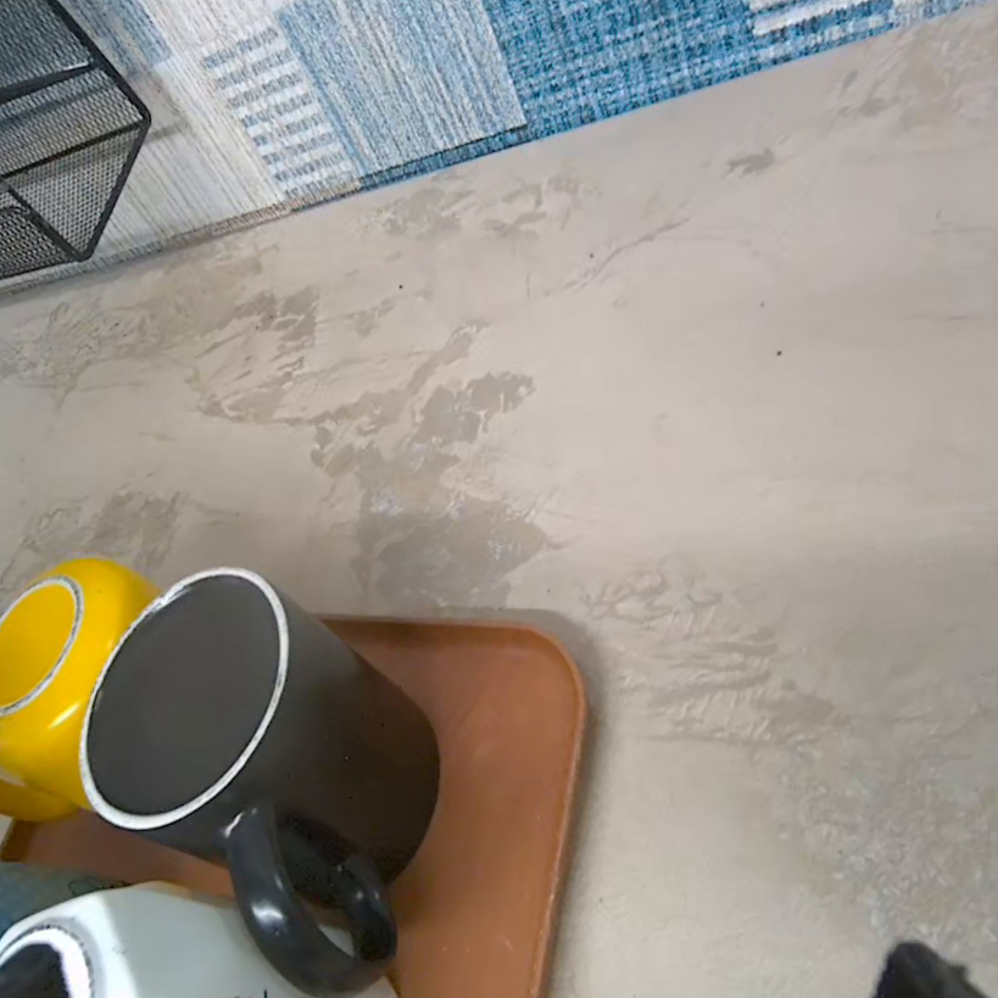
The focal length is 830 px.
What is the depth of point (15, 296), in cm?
73.5
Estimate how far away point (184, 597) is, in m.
0.273
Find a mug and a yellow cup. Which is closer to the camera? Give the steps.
Mug: at (255, 747), depth: about 22.7 cm
Yellow cup: at (11, 752), depth: about 27.9 cm
Compare the depths: 22.7 < 27.9
Answer: mug
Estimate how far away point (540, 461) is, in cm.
36.8
